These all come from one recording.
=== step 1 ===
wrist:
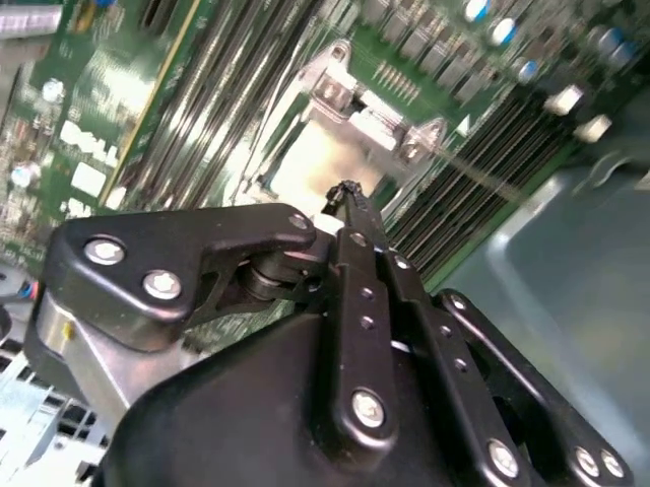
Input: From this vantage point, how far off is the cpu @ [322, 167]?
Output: It's about 187 millimetres away.
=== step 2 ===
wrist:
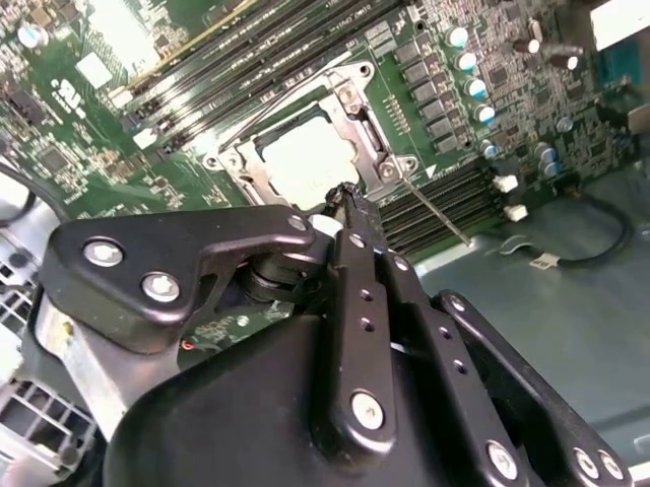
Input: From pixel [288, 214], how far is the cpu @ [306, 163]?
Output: Somewhere around 105 millimetres.
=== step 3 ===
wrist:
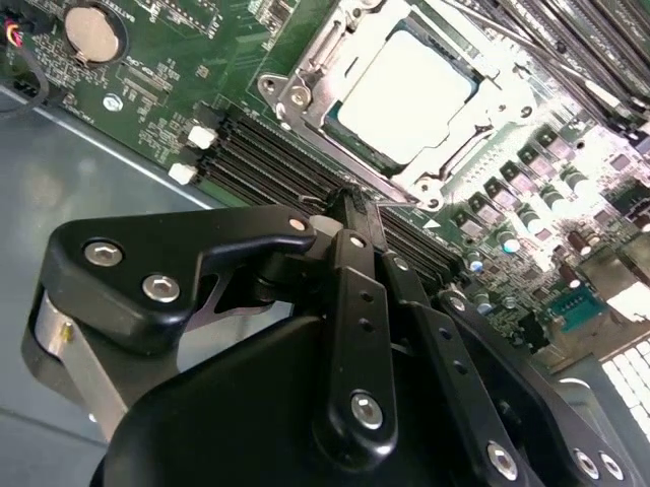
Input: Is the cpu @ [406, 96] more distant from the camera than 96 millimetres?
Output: Yes.
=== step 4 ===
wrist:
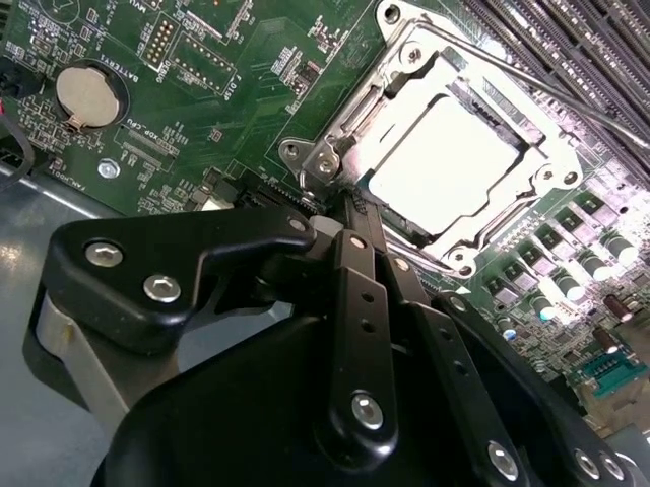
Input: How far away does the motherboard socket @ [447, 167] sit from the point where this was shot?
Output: I'd say 148 millimetres.
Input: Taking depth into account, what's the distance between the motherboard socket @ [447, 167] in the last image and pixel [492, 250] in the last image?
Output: Close to 52 millimetres.
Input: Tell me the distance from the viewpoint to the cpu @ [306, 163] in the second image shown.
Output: Looks like 217 millimetres.
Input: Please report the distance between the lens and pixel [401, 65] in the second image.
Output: I'd estimate 200 millimetres.
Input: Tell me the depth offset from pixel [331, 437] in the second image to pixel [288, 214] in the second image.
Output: Pixel [288, 214] in the second image sits 56 millimetres further back.
